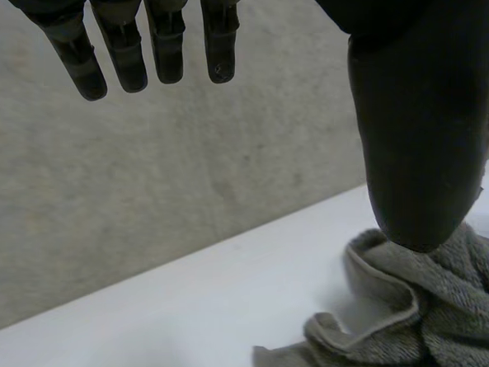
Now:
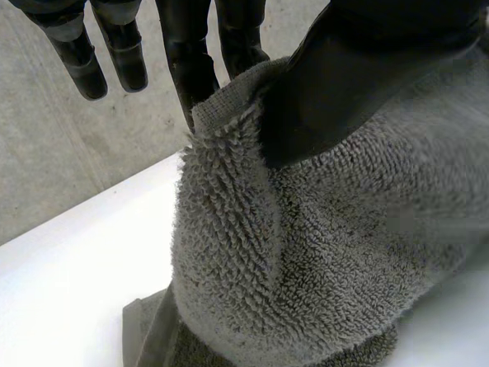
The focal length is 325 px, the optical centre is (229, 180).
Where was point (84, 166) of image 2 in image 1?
[209, 212]
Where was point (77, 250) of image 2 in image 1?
[202, 312]
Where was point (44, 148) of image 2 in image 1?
[178, 190]
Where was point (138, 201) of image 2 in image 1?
[264, 264]
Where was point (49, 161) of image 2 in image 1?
[179, 203]
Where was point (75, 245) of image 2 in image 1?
[199, 304]
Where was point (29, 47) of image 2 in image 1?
[183, 93]
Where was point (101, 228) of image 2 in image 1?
[225, 288]
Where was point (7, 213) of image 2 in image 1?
[133, 249]
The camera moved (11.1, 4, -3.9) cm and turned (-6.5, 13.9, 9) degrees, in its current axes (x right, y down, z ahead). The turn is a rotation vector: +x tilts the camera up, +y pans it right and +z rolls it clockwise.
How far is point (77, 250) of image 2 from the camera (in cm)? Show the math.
Same point in image 1: (202, 312)
Lens distortion: small
Corrected for the turn = (202, 312) rotated by (6.5, -13.9, -9) degrees = (141, 284)
Parallax in x = 141 - 77 = 64 px
Pixels from centre = 141 - 229 = -88 px
Depth = (focal length * move right - pixels from centre * move ahead) / parallax = (325 * 11.1 - (-88) * (-3.9)) / 64 = (3607.5 - 343.2) / 64 = 3264.3 / 64 = 51.0 cm
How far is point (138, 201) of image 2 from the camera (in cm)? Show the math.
Same point in image 1: (264, 264)
Lens distortion: small
Corrected for the turn = (264, 264) rotated by (6.5, -13.9, -9) degrees = (195, 225)
Parallax in x = 195 - 138 = 57 px
Pixels from centre = 195 - 229 = -34 px
Depth = (focal length * move right - pixels from centre * move ahead) / parallax = (325 * 11.1 - (-34) * (-3.9)) / 57 = (3607.5 - 132.6) / 57 = 3474.9 / 57 = 61.0 cm
